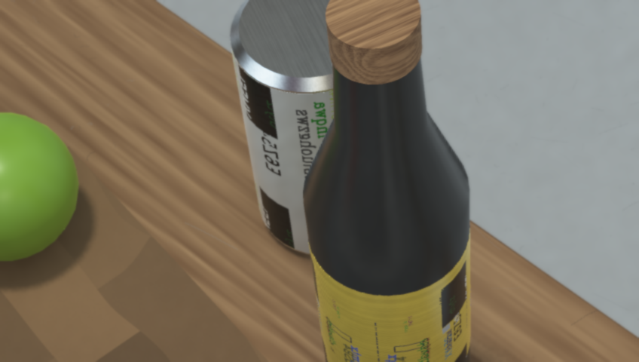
Along the camera's viewing axis, the surface at (461, 221) is 57.9 cm out.
In camera coordinates, the bottle at (386, 200) has a depth of 55.6 cm.
From the lens, the surface at (307, 262) is about 73.9 cm away.
The depth of the surface at (568, 56) is 173.8 cm.
Weighing the surface at (206, 224) against the surface at (476, 207) for camera distance, the nearer is the surface at (206, 224).
